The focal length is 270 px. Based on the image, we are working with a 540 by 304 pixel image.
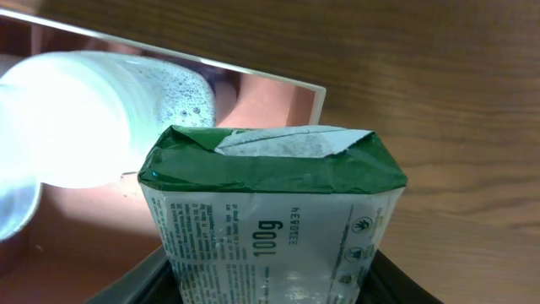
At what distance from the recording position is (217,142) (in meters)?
0.065

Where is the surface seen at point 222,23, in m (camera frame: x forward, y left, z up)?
(0.189, 0.031, 0.088)

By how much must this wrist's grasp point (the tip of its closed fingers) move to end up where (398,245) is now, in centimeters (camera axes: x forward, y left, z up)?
(14.3, -11.5, -4.8)

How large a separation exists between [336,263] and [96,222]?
0.226m

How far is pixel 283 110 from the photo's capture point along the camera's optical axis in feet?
0.671

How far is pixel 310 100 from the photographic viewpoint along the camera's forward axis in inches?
7.99

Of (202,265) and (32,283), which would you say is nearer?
(202,265)

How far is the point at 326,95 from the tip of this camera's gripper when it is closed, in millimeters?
139

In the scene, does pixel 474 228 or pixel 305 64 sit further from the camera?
pixel 474 228

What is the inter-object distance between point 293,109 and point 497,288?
0.256 metres

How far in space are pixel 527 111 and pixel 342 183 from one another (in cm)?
24.5

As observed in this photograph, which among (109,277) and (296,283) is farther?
(109,277)

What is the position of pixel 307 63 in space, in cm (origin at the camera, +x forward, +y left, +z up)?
(19.8, -2.9, 6.3)

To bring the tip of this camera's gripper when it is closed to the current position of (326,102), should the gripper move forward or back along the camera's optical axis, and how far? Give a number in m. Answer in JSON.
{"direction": "forward", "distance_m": 0.110}

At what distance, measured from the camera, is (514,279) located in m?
0.250

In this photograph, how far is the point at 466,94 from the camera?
0.206m

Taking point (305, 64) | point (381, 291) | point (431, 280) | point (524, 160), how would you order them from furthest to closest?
point (431, 280) → point (524, 160) → point (305, 64) → point (381, 291)

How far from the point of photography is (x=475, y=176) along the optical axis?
223 mm

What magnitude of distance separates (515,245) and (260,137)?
0.296m

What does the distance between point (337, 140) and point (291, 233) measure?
24mm

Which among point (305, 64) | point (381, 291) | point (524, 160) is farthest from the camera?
point (524, 160)

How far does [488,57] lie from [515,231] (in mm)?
154

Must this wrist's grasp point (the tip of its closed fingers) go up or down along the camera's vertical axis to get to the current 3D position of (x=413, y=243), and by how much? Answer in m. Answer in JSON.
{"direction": "down", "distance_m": 0.046}

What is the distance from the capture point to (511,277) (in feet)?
0.820

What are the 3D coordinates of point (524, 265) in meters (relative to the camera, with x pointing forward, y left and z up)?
(0.247, -0.233, -0.104)

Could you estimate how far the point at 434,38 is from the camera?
0.640ft

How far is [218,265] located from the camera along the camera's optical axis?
0.217ft
